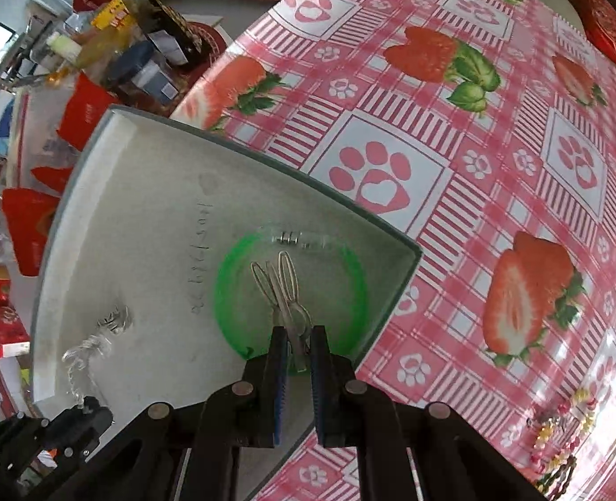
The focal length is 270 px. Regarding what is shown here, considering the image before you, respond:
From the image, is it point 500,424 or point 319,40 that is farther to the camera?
point 319,40

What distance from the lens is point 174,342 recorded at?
0.146 m

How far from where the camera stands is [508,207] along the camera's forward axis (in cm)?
13.3

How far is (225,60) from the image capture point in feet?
0.526

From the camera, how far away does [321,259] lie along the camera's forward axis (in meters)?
0.139

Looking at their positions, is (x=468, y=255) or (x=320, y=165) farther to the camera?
(x=320, y=165)

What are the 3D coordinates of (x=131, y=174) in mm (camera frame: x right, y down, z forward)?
(-125, -57, 161)

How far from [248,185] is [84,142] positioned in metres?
0.284

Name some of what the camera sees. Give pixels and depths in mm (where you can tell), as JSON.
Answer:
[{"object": "green bangle", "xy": [224, 292]}, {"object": "pink tablecloth", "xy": [481, 150], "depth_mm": 139}, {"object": "chain", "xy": [95, 346]}]

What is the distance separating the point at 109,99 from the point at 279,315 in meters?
0.426

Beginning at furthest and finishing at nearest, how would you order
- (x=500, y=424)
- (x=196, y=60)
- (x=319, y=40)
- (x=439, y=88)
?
1. (x=196, y=60)
2. (x=319, y=40)
3. (x=439, y=88)
4. (x=500, y=424)

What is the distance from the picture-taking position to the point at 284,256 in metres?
0.142

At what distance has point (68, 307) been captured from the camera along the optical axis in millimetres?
161

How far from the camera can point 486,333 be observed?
127mm

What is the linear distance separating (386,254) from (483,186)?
0.082 meters

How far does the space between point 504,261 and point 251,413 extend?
15.1 centimetres

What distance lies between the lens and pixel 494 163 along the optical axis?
0.449ft

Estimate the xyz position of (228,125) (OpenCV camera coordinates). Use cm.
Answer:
(-5.4, -8.8, 17.2)
